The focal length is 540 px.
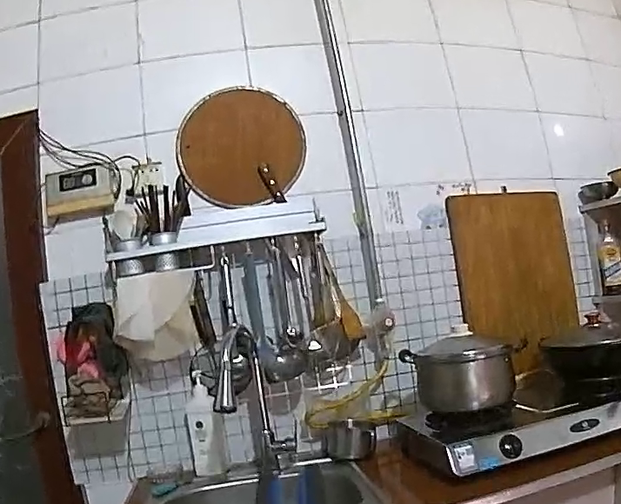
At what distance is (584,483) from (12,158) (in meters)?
1.777

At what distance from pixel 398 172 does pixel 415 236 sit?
20.2 cm

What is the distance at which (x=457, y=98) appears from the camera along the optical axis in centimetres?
168.6

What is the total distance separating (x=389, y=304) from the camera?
5.013ft

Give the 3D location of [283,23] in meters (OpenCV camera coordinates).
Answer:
(-0.077, -0.747, 1.628)

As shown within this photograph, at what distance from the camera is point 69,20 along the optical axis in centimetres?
152.0

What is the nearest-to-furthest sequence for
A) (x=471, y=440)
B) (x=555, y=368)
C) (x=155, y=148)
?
(x=471, y=440)
(x=555, y=368)
(x=155, y=148)

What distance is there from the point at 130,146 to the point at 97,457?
2.971ft

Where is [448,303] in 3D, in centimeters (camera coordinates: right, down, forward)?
(41.4, 14.7, 157.0)

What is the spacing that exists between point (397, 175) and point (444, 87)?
0.374 metres

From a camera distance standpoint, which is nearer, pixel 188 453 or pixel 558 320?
pixel 188 453

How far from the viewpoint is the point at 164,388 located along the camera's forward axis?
1411 millimetres

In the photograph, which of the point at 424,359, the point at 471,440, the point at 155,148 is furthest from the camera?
the point at 155,148

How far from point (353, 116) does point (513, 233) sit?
0.616m

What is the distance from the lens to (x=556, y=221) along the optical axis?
1.658 m

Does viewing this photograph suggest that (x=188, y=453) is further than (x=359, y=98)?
No

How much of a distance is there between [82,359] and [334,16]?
1312mm

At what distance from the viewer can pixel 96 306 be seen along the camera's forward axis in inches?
53.38

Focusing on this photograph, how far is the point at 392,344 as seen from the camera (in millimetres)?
1506

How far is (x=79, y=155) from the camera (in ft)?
4.793

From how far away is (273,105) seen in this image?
61.29 inches

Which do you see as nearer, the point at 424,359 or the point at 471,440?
the point at 471,440

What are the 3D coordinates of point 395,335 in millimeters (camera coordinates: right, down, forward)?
(245, 238, 1519)
